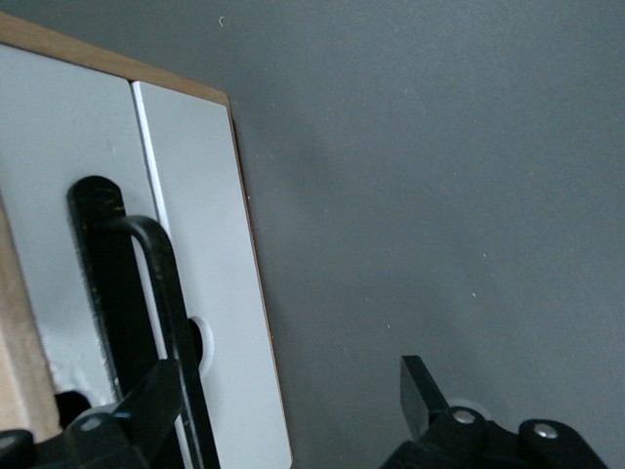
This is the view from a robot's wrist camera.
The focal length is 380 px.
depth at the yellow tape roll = Yellow tape roll not visible
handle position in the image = (147,313)
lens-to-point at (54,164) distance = 162 mm
